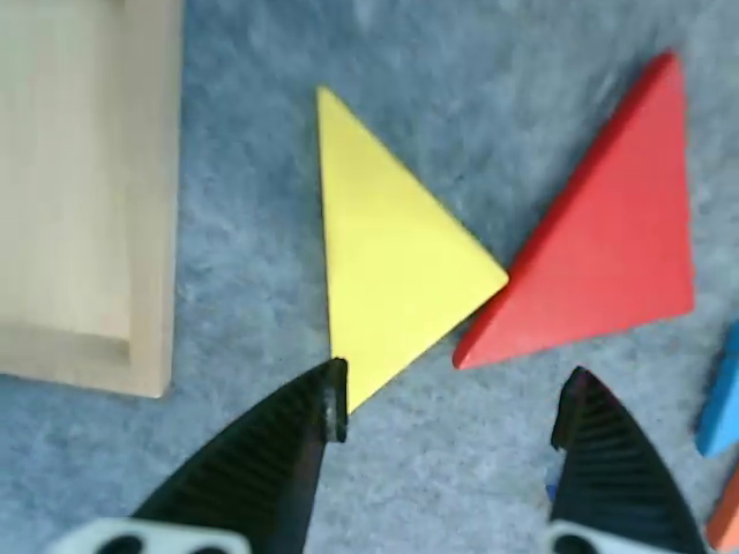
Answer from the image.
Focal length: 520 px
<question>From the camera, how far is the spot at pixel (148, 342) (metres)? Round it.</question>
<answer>0.15 metres.</answer>
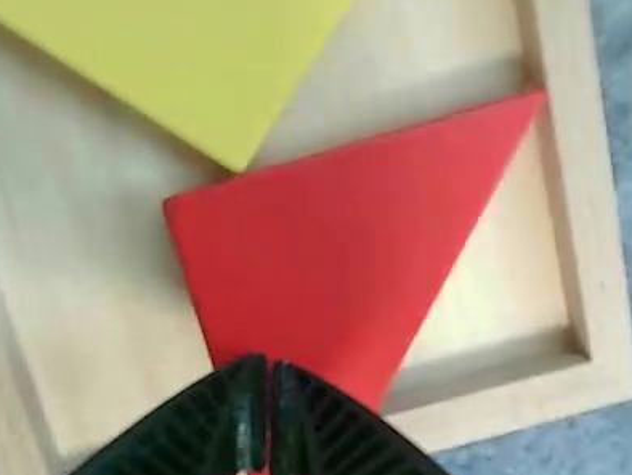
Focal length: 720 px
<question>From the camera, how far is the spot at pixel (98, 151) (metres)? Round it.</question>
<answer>0.13 metres.</answer>
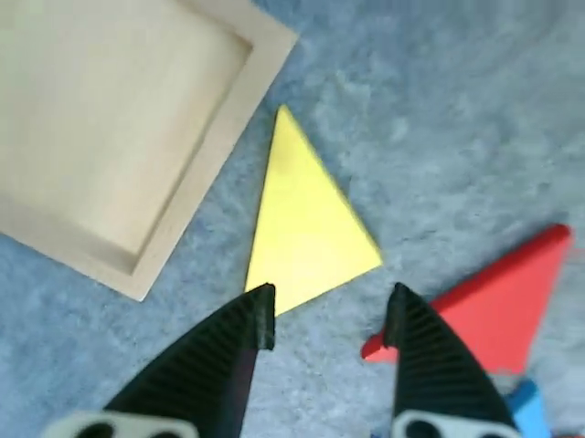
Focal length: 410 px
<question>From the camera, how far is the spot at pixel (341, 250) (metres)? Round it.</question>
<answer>0.16 metres.</answer>
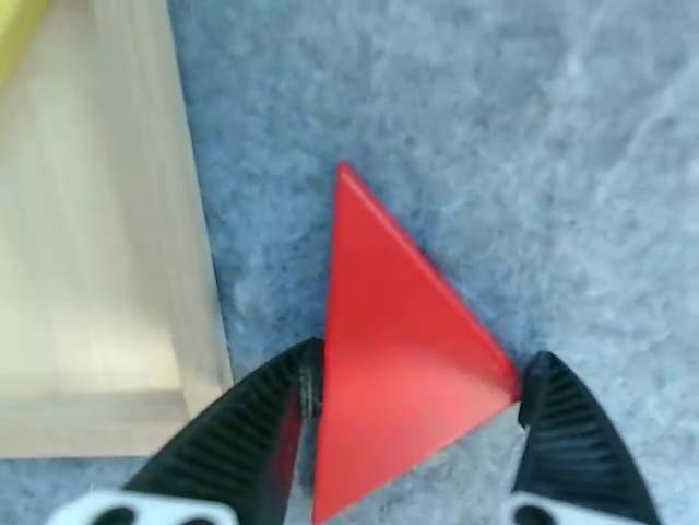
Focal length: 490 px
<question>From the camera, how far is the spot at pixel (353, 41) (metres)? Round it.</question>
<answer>0.09 metres.</answer>
